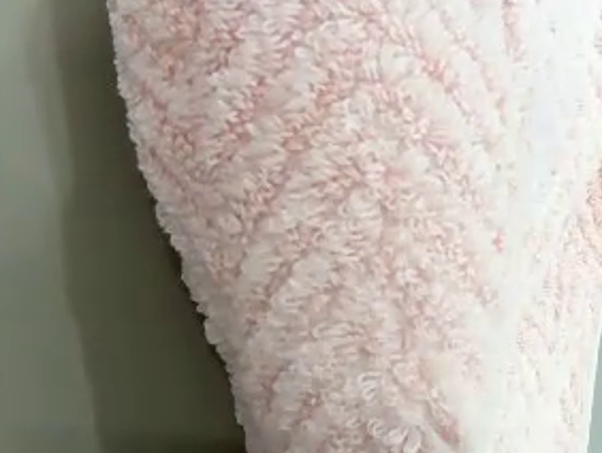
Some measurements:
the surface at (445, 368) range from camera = 0.112 m
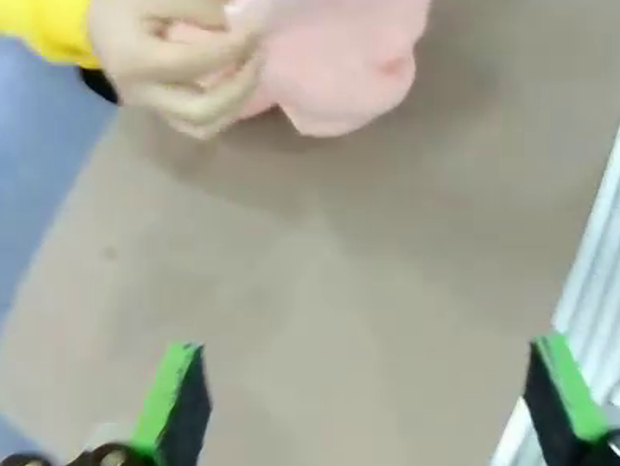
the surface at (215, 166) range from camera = 0.690 m
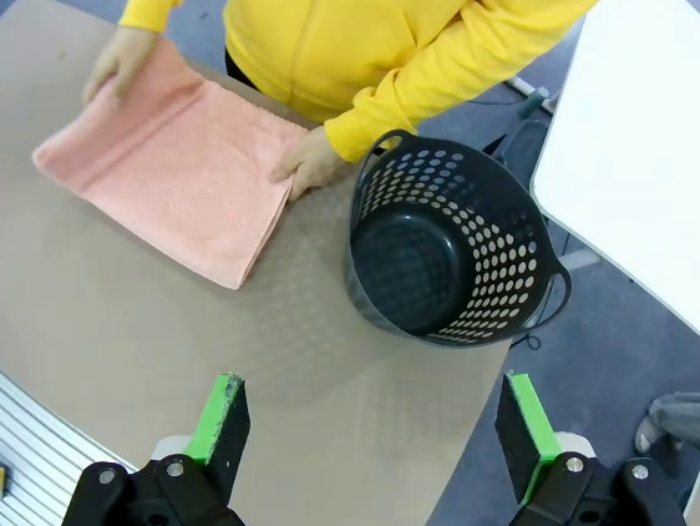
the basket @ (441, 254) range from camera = 0.693 m
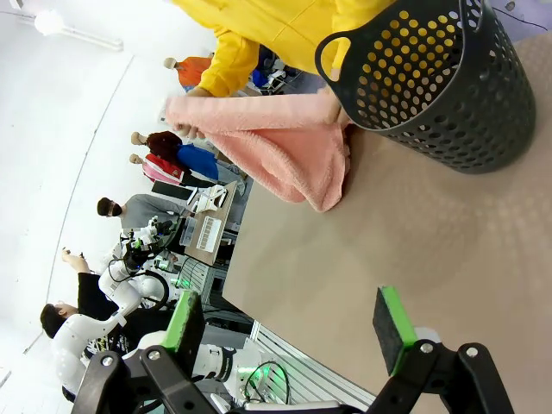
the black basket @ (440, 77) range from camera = 0.437 m
